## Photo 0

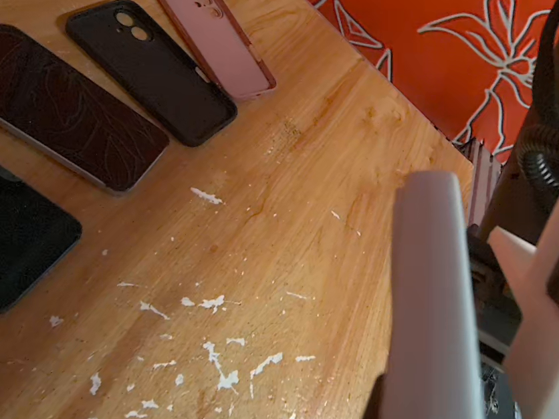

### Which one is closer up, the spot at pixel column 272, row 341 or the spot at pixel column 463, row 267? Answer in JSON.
{"result": "spot at pixel column 463, row 267"}

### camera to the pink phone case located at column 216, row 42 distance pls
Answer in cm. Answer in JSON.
{"result_cm": 53.0}

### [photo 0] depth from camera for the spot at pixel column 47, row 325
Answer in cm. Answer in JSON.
{"result_cm": 34.6}

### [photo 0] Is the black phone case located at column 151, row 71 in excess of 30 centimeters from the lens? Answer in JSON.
{"result": true}

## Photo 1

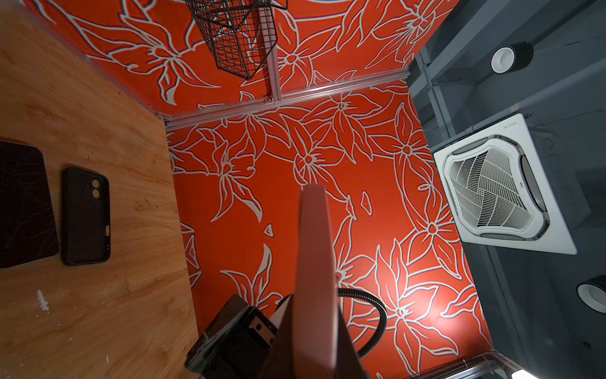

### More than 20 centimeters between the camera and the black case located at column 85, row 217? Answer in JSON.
{"result": true}

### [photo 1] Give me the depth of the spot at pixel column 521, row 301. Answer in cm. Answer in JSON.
{"result_cm": 226.3}

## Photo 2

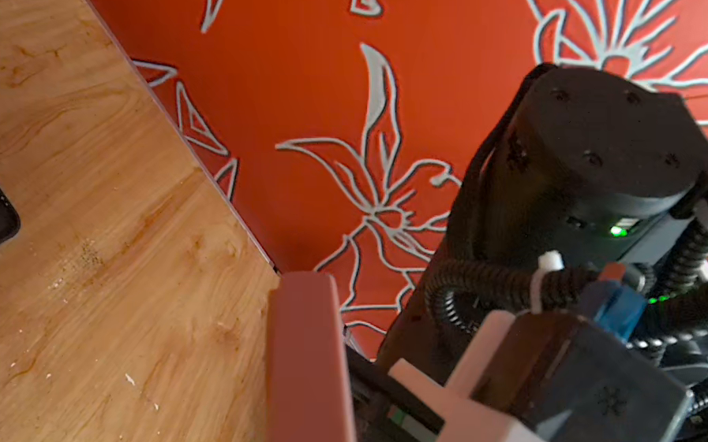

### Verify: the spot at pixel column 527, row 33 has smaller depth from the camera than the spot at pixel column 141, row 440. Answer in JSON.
{"result": false}

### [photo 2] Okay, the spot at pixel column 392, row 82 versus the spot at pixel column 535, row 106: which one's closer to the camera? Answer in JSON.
{"result": "spot at pixel column 535, row 106"}

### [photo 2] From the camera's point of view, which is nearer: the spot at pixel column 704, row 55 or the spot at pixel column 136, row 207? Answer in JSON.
{"result": "spot at pixel column 136, row 207"}

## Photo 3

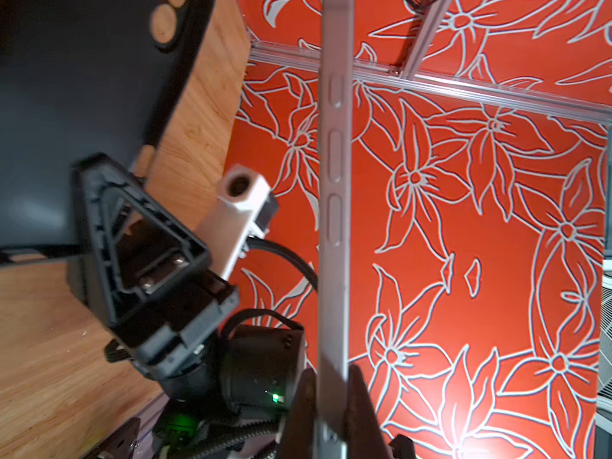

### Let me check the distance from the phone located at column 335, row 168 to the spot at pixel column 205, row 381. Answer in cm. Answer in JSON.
{"result_cm": 22.8}

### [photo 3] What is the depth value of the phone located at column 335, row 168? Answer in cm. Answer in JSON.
{"result_cm": 6.9}

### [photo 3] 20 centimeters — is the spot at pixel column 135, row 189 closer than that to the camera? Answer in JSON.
{"result": true}

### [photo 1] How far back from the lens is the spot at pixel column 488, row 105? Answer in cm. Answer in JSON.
{"result_cm": 248.9}

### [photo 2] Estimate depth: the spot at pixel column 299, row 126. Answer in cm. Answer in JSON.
{"result_cm": 71.2}

